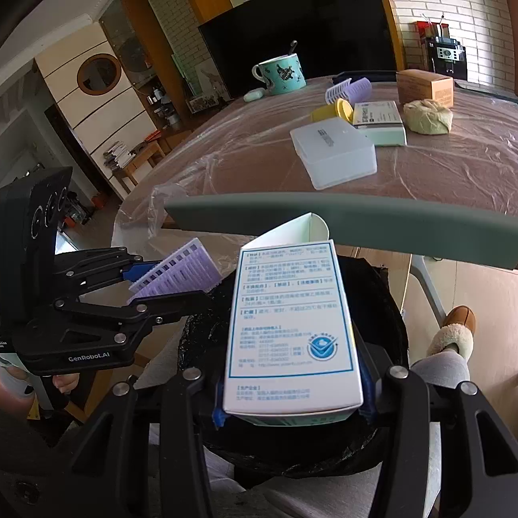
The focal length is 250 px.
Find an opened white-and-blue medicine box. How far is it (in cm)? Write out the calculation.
Pixel: (291, 319)
Edge pixels: (229, 330), (349, 314)
Span in pixels = sqrt((349 - 229)**2 + (330 - 314)**2) = 121 px
True span ~ 4.4 cm
Depth = focal length * true span / span in pixels = 250 * 4.4 / 121 = 9.1 cm
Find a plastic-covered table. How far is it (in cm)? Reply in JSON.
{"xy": [467, 167], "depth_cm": 15.4}
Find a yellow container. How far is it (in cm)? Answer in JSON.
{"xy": [333, 112], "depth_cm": 21.6}
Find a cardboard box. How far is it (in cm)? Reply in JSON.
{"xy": [425, 86], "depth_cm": 19.9}
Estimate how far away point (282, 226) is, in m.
0.123
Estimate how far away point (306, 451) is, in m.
0.161
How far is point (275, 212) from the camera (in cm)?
16.5
